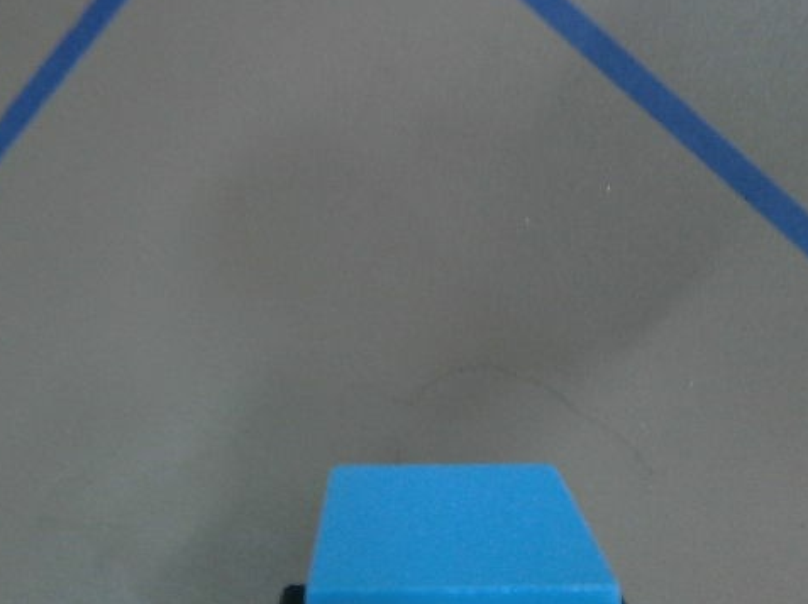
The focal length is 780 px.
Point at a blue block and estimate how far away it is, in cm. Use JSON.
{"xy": [412, 537], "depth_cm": 13.6}
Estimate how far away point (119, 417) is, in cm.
26.5
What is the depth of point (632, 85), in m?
0.237
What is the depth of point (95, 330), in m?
0.264
